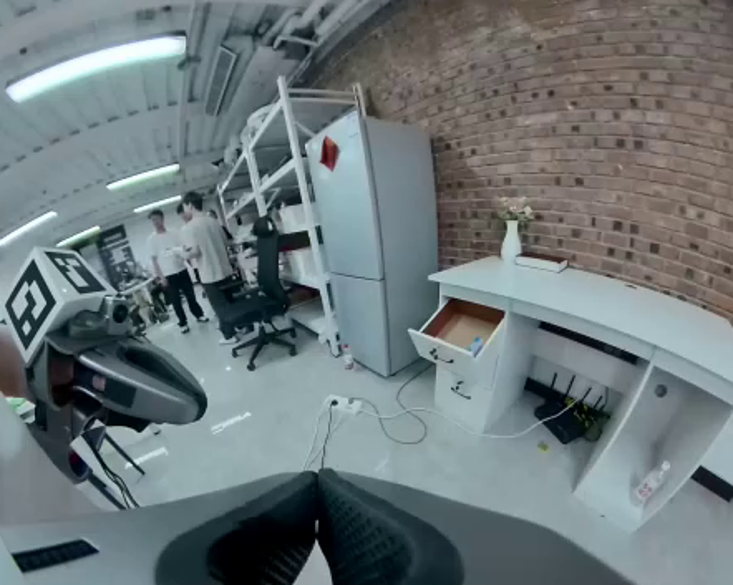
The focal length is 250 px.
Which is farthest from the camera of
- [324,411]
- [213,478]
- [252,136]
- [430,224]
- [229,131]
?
[229,131]

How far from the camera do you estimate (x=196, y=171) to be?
4454 mm

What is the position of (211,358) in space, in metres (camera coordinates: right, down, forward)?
(-1.626, 0.662, 2.248)

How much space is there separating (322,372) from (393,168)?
1.49 meters

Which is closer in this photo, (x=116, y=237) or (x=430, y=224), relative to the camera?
(x=430, y=224)

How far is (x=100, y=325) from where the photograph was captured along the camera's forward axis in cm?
13.5

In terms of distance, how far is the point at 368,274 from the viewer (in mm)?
1543

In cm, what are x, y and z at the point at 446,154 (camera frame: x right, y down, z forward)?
(53.3, -89.1, 159.0)

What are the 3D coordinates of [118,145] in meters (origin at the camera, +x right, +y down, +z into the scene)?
(-3.396, -2.421, 2.427)

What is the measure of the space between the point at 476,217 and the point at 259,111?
6.247 ft

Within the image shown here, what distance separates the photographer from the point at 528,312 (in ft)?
2.85

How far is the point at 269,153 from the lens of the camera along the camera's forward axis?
2.33 meters

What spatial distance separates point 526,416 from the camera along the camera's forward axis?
126.1cm

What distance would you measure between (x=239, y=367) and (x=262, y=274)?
907 millimetres

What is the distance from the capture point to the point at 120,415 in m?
0.14

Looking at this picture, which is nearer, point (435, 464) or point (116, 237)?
point (435, 464)

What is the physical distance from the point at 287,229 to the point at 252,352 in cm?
115.6

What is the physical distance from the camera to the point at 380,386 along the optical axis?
5.443 ft

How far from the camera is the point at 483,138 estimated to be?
1.38m

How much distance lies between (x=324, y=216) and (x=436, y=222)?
75.1 cm

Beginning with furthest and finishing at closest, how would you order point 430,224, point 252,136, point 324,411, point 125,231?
point 125,231
point 252,136
point 430,224
point 324,411

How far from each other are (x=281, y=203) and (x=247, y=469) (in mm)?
2147

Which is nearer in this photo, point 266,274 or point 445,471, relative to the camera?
point 445,471
